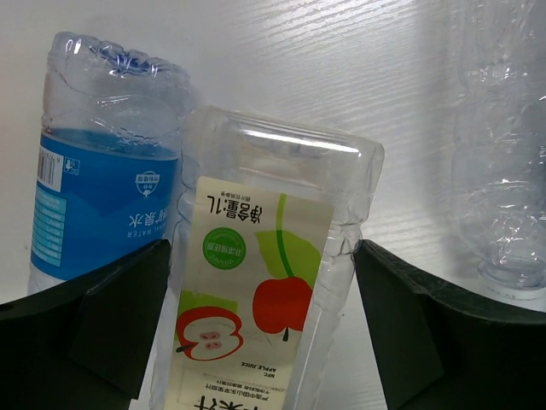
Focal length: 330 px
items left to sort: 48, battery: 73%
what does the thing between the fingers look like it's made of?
it looks like clear, thin plastic.

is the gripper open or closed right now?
partly open, around a bottle

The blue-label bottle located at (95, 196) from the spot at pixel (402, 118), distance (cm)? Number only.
16.3

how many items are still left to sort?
48 items

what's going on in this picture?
two black gripper fingers are on either side of a clear bottle with an apple juice label, with a blue-labelled bottle to its left and another clear bottle off to the right on a pale surface.

